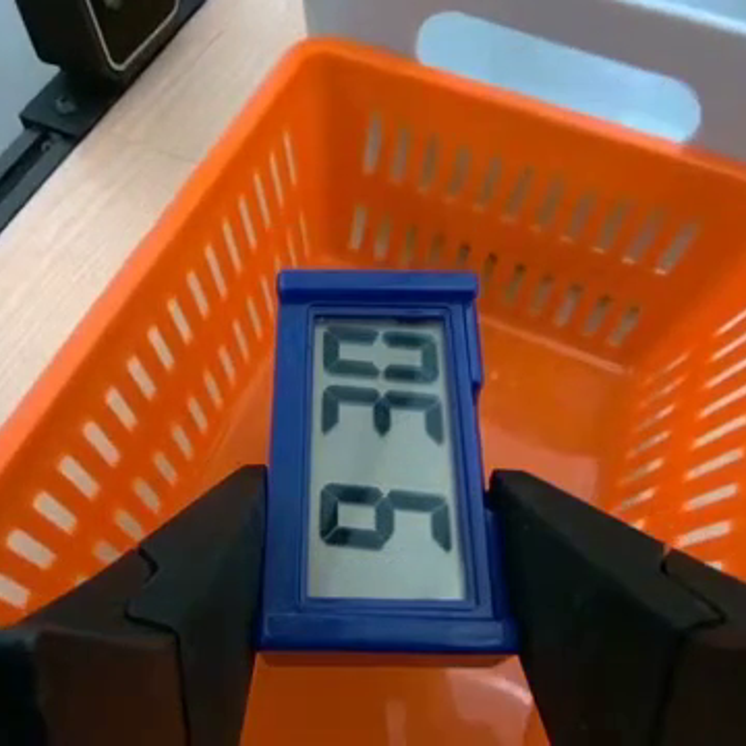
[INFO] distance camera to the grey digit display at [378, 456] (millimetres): 99
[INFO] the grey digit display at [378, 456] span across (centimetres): 2.1
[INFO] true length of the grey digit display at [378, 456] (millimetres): 43
